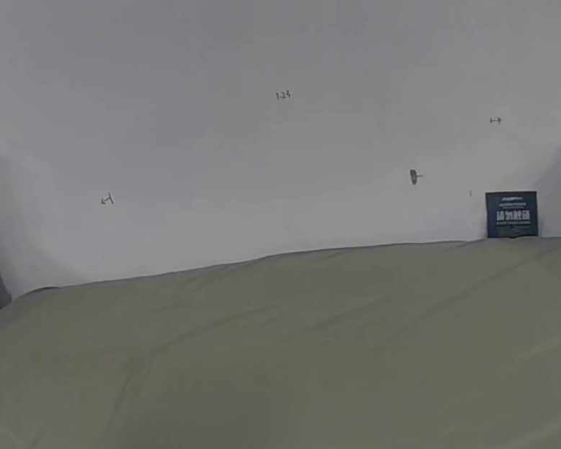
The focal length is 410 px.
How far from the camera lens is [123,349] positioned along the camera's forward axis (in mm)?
731

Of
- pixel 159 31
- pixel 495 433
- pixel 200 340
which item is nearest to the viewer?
pixel 495 433

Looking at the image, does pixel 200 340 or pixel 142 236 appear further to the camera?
pixel 142 236

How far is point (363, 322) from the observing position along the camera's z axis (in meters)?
0.703

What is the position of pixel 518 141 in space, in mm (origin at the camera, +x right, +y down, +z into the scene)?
(709, -290, 1117)

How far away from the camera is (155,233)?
1.321 meters

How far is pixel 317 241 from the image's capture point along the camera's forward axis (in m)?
1.261

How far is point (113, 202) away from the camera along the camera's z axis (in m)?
1.314

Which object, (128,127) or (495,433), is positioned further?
(128,127)

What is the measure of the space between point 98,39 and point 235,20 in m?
0.447

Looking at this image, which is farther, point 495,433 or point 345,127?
point 345,127

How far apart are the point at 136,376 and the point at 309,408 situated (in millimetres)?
319

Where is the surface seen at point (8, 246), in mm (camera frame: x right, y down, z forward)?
(-1087, 27, 1412)

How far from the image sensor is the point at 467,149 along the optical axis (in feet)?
3.763

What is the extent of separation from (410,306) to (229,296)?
407mm

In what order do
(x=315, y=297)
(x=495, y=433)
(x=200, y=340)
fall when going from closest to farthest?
1. (x=495, y=433)
2. (x=200, y=340)
3. (x=315, y=297)

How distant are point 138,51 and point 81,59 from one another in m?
0.208

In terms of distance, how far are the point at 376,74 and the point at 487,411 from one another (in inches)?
37.91

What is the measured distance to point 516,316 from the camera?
0.634 meters

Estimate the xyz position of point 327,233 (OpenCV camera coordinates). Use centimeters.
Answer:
(14.4, 2.3, 125.3)

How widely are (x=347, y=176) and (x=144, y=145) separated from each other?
631 mm

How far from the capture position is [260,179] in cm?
124.3

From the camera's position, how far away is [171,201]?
50.79 inches
